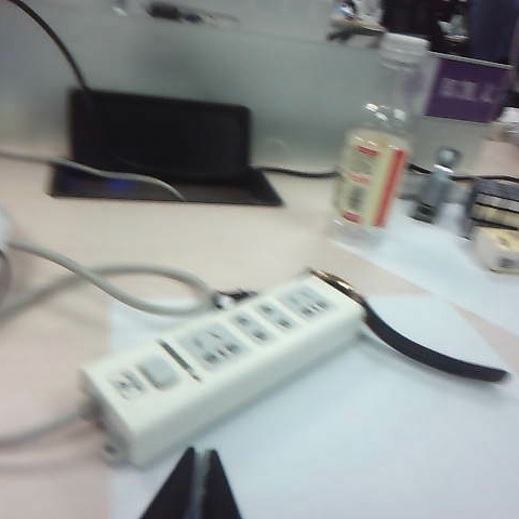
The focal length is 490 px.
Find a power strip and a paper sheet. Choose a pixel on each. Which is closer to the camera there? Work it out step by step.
Power strip: at (159, 391), depth ≈ 26.3 cm
Paper sheet: at (375, 435), depth ≈ 30.4 cm
Compare the depths: 26.3 < 30.4
Answer: power strip
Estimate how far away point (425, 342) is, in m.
0.394
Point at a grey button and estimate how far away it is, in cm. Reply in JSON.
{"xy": [157, 370], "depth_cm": 27.4}
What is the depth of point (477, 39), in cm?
330.2
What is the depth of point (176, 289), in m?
0.406
